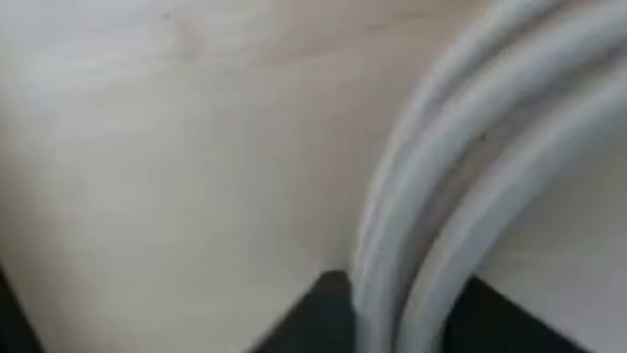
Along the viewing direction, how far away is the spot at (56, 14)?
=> 3.6 inches
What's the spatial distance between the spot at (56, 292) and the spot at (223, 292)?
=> 1.2 inches
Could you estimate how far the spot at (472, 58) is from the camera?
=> 3.1 inches
